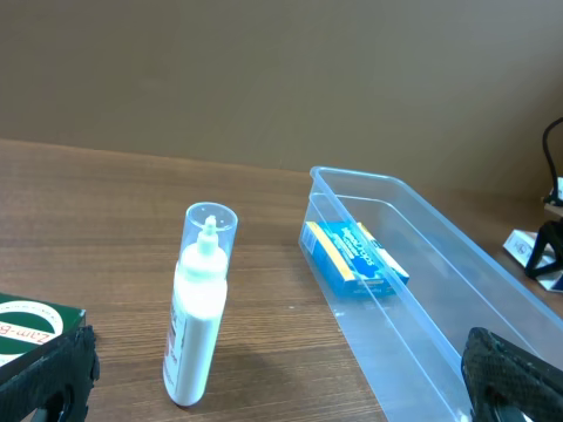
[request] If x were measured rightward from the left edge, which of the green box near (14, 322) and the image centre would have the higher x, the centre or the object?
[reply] the centre
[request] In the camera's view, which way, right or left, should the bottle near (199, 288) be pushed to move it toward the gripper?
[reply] right
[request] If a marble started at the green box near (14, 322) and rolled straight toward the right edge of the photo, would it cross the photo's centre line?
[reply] yes
